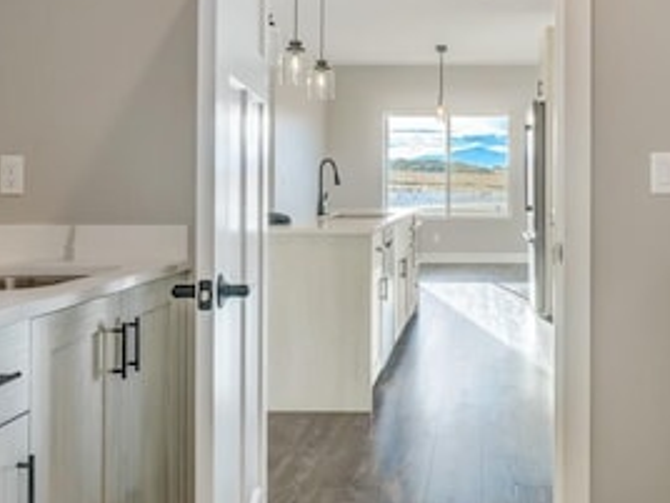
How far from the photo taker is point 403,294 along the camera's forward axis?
6.40m

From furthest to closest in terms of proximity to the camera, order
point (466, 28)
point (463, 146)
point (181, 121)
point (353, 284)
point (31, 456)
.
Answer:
point (463, 146) → point (466, 28) → point (353, 284) → point (181, 121) → point (31, 456)

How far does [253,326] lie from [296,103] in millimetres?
7964

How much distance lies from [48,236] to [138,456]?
732mm

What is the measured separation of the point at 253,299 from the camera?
2.38 m

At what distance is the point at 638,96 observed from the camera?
95.1 inches

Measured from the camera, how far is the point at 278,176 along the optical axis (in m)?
9.26

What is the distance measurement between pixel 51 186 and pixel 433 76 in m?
9.14

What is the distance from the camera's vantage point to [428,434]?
3978 millimetres

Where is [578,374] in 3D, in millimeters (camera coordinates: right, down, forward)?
(723, 355, 2508)

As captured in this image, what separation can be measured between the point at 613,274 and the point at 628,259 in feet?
0.21

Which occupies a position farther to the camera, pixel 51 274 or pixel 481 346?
pixel 481 346

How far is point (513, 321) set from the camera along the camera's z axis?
23.1 feet

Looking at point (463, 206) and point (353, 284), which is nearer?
point (353, 284)

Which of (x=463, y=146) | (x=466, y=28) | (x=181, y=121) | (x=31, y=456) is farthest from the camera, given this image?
(x=463, y=146)

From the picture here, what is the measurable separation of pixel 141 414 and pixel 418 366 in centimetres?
322

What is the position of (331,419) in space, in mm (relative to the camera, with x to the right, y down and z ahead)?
(-3, 792, 4261)

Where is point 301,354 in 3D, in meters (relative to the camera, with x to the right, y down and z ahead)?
(-0.16, 0.50, 4.39)

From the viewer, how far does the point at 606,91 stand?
243cm

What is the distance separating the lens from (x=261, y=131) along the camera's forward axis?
7.82 ft

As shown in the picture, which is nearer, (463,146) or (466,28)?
(466,28)

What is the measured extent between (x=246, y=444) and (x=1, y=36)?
142 centimetres

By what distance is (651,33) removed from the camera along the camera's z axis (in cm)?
239
